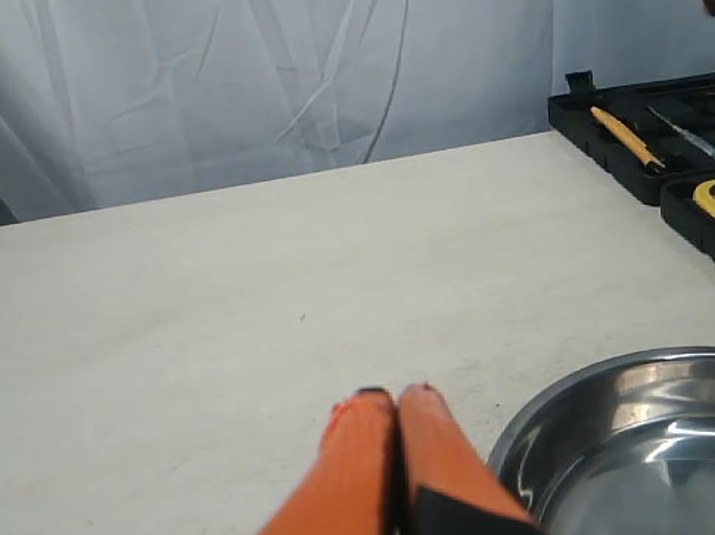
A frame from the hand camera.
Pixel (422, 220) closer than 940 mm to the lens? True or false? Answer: true
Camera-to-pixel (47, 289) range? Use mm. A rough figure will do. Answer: 590 mm
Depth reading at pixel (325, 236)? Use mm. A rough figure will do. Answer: 621 mm
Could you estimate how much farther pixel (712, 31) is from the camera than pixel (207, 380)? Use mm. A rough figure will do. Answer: 335 mm
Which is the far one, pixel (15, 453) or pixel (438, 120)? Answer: pixel (438, 120)
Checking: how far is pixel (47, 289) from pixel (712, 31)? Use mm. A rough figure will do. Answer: 731 mm
